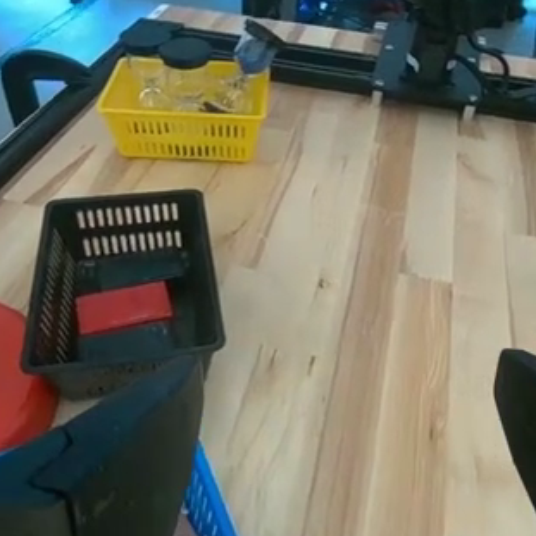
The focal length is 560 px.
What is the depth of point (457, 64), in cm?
65.3
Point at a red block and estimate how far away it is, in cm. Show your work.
Position in the image: (123, 307)
Edges: (78, 317), (168, 299)
Apparent span = √((168 − 78)² + (317 − 299)²) = 92 px
True span ≈ 6.0 cm
Distance from the camera = focal length × true span ÷ apparent span = 560 × 6.0 ÷ 92 = 36.5 cm
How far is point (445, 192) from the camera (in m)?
0.535
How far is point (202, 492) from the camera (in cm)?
26.7
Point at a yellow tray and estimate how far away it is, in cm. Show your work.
Position in the image: (154, 133)
Edges: (97, 104), (261, 121)
Apparent span = √((261 − 97)² + (121 − 104)²) = 165 px
True span ≈ 15.7 cm
Distance from the camera = focal length × true span ÷ apparent span = 560 × 15.7 ÷ 165 = 53.3 cm
